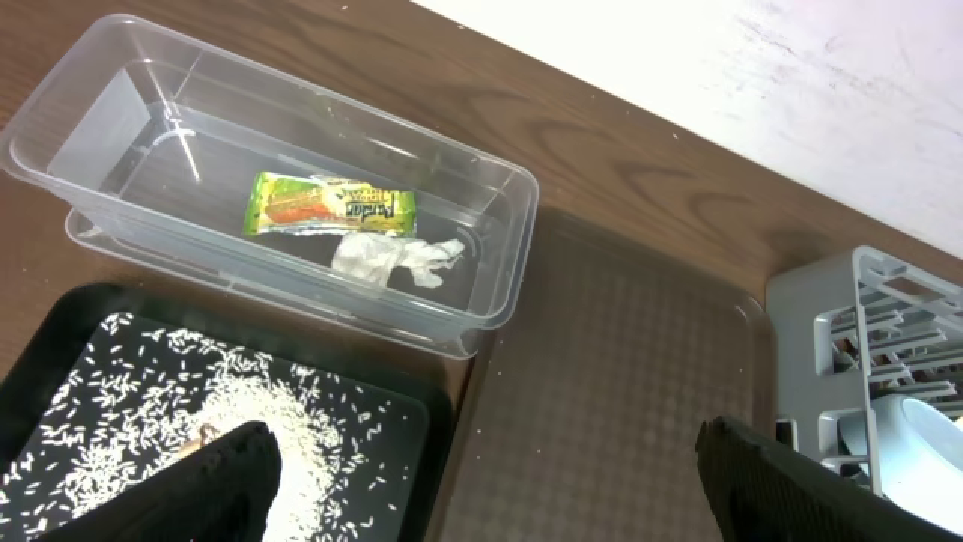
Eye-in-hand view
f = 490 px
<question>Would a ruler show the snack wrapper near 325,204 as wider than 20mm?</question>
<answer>Yes</answer>
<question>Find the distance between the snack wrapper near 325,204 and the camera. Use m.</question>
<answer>Around 0.411m</answer>
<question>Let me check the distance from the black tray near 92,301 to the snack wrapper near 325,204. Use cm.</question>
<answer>Around 17.8cm</answer>
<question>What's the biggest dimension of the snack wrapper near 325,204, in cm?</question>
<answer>Around 13.3cm</answer>
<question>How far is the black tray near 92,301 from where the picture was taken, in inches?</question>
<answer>Around 13.6in</answer>
